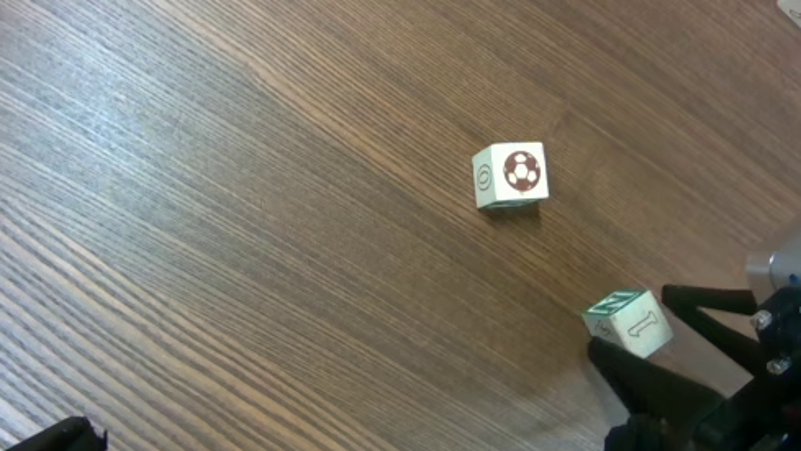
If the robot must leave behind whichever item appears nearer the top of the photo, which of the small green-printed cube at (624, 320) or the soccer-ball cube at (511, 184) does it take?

the small green-printed cube

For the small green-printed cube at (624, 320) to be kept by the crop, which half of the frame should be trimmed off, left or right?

left

